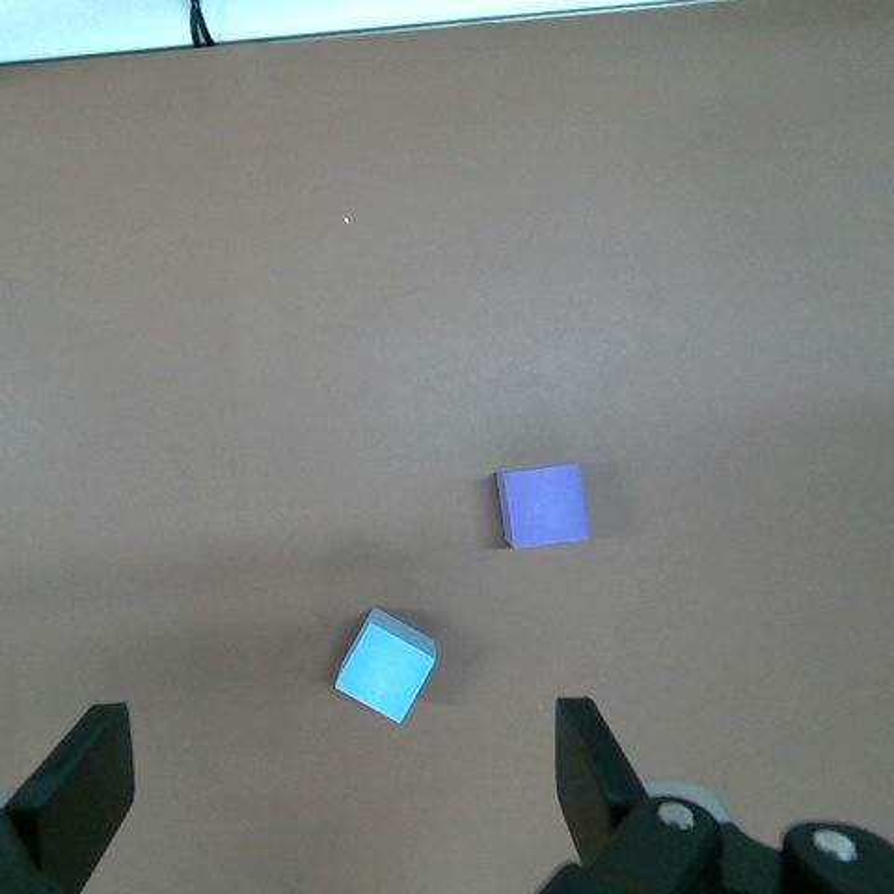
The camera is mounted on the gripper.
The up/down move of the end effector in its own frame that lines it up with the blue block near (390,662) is 15 cm down.
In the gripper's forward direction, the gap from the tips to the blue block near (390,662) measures 39 cm.
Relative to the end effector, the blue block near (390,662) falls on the right.
